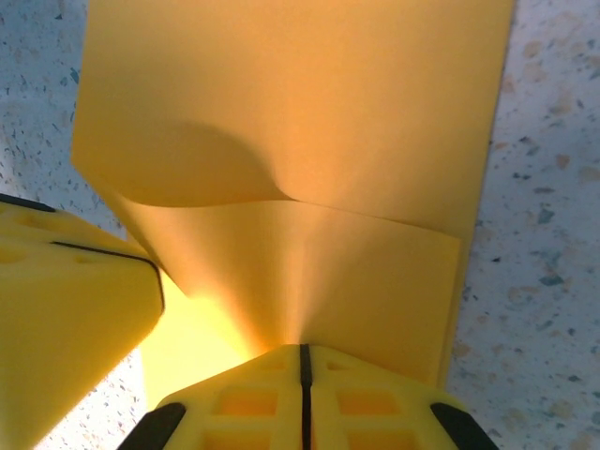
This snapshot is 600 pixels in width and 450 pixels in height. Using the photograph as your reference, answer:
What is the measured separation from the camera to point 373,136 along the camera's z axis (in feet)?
0.235

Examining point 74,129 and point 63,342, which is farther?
point 74,129

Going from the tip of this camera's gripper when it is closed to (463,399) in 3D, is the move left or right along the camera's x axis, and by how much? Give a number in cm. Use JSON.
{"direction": "right", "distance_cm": 3.3}

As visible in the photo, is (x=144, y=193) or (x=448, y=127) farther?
(x=144, y=193)

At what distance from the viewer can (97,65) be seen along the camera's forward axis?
10.0cm

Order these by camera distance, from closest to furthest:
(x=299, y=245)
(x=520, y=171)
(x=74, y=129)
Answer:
(x=520, y=171)
(x=299, y=245)
(x=74, y=129)

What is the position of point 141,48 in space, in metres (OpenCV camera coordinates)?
(-0.040, -0.045, 0.091)

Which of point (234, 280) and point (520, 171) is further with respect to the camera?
point (234, 280)

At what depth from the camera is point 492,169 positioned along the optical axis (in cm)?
6.4

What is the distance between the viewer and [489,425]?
0.076 metres

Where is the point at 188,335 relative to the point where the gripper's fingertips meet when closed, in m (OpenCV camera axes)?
(-0.036, -0.002, 0.018)

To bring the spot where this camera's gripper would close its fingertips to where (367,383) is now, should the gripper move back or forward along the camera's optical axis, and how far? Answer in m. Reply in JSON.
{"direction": "back", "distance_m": 0.023}

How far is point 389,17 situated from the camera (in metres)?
0.065

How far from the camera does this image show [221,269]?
0.305ft

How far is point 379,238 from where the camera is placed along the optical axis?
0.075 meters

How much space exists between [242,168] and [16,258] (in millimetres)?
46

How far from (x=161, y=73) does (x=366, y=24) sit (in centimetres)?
5.1

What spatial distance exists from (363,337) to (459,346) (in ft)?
0.066

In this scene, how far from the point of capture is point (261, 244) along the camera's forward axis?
0.087 metres

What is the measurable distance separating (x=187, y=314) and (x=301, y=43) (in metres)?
0.079

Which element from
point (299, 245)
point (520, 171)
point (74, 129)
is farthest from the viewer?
point (74, 129)

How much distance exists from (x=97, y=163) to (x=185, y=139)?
36mm

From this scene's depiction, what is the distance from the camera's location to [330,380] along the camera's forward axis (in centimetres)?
7.1

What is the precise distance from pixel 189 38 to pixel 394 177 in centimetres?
5.7

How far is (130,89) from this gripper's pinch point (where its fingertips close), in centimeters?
8.5

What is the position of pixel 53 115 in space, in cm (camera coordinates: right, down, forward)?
(-7.8, -3.6, 11.5)

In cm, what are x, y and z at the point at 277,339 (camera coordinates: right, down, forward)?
(-0.6, 2.8, 9.3)
